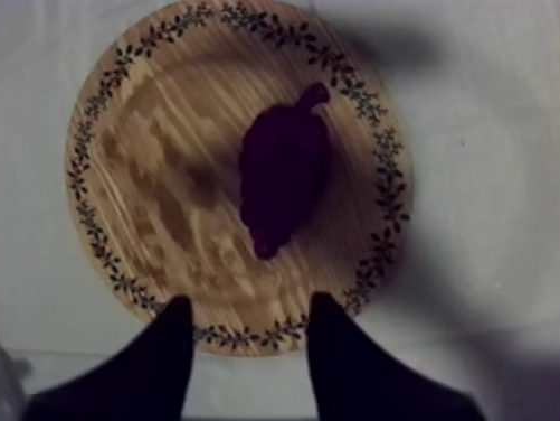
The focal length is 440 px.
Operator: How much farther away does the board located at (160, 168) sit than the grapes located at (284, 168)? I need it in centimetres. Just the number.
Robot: 7.2
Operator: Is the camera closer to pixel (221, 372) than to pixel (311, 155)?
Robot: no
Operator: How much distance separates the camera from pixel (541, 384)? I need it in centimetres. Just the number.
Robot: 32.8
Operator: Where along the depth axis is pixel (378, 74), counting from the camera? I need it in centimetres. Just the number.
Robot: 30.6
